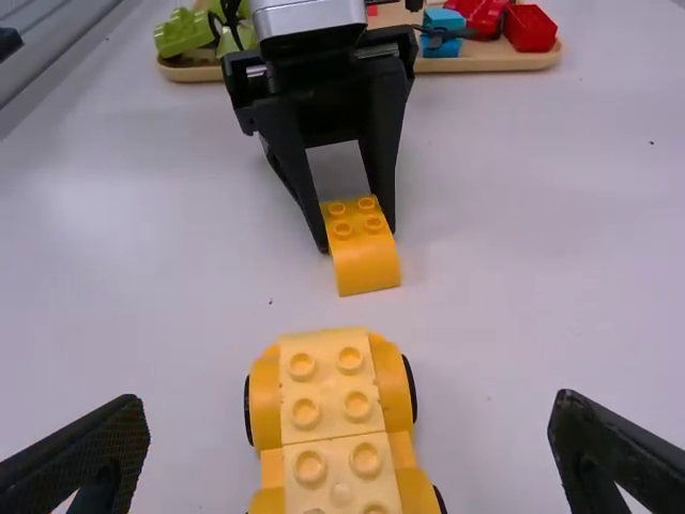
Advance the TCP 4 centimeters along its approach direction: would it remain short of the toy car? (yes/no) Answer: no
Side of the black wheel at (x=414, y=404) with respect to the end effector: left or right? Answer: Confirmed: right.
State the distance between the gripper fingertips and the studded yellow block at (x=362, y=246). Give it in centimeters. Answer: Around 11.9 centimeters, I'd say.
How much does the wrist need to advance for the fingertips to be even with the black wheel at (x=414, y=404)? Give it in centimeters. Answer: The black wheel at (x=414, y=404) is 4.6 centimeters ahead.
Tell me if the tool tip is pointed at the toy car with no more than 1 centimeter of miss. (yes/no) Answer: no
